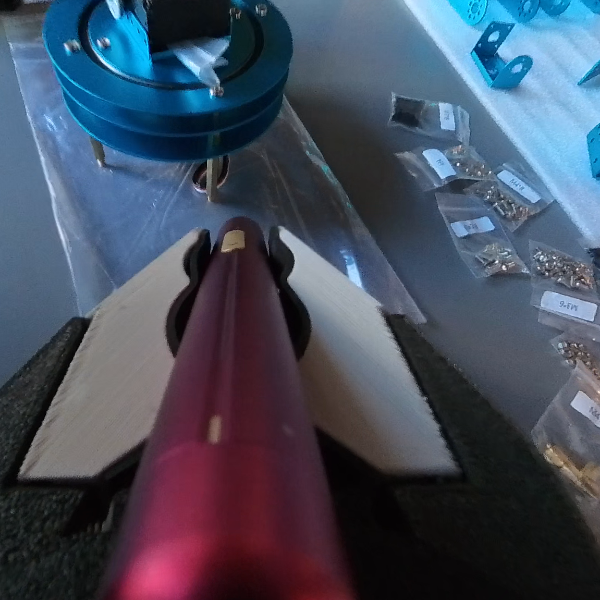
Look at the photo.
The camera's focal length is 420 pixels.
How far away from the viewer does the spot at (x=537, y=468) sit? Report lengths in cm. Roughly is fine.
7 cm
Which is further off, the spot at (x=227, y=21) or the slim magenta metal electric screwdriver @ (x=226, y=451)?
the spot at (x=227, y=21)
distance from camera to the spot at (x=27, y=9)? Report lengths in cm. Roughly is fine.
28 cm
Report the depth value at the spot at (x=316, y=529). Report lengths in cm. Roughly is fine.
5 cm
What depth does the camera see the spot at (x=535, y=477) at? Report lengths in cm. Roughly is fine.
7 cm
